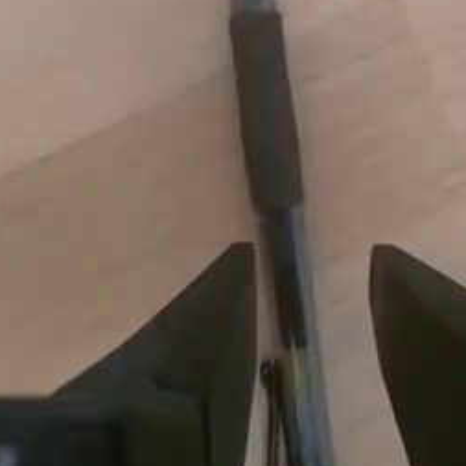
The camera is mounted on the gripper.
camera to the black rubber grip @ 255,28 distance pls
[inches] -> 4.7
